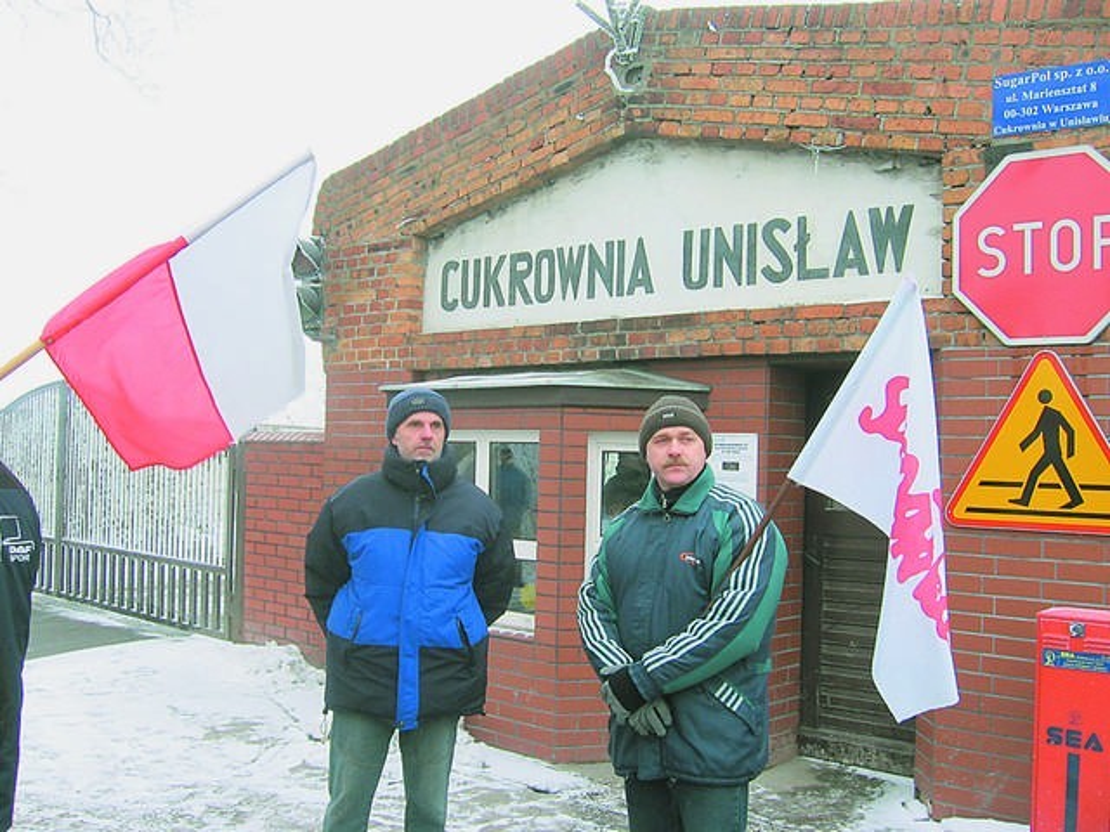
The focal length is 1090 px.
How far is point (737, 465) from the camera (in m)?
5.676
